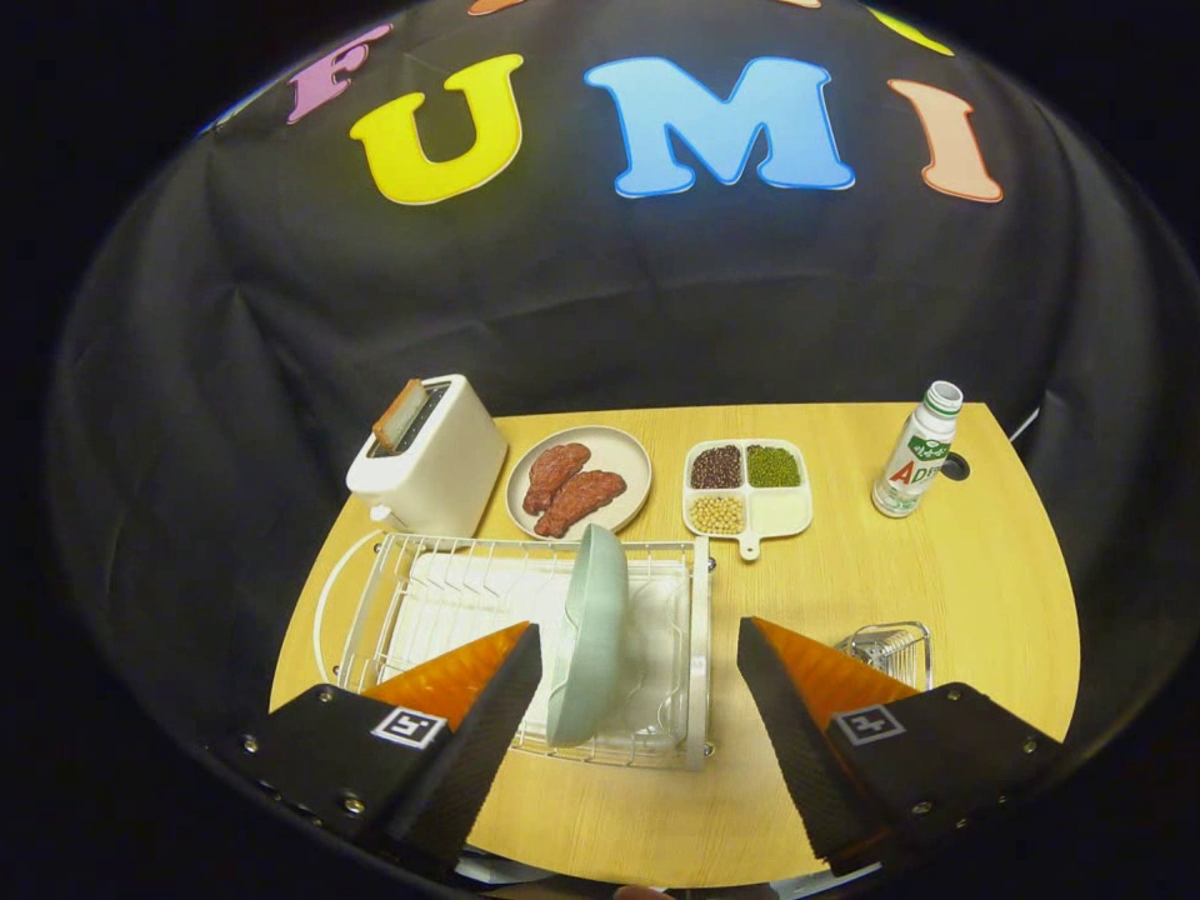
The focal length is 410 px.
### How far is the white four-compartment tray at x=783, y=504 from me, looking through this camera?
47 cm

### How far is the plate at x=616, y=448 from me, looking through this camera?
58 cm

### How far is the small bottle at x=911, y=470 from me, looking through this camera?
37 cm

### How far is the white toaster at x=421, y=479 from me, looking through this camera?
42 cm

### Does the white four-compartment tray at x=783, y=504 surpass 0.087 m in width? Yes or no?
yes

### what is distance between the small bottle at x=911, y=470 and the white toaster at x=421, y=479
54 cm

